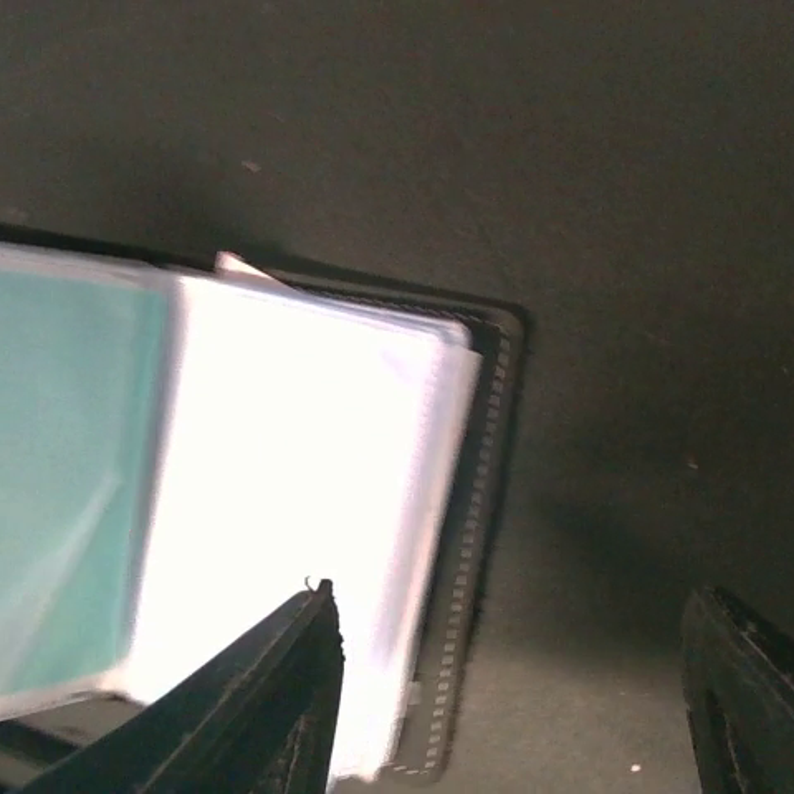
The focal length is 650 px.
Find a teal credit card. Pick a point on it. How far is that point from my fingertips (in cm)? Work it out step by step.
Where the fingertips would meet: at (511, 624), depth: about 9.6 cm
Teal credit card: at (66, 338), depth: about 12.8 cm
Ahead = object depth - fingertip depth = 12.8 - 9.6 = 3.2 cm
Right of the fingertips: about -8.8 cm
Down from the fingertips: about -4.5 cm
Straight-line distance = sqrt(ahead^2 + right^2 + down^2) = sqrt(3.2^2 + (-8.8)^2 + (-4.5)^2) = 10.4 cm
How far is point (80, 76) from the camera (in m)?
0.166
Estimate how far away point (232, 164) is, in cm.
15.7
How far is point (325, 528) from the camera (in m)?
0.144
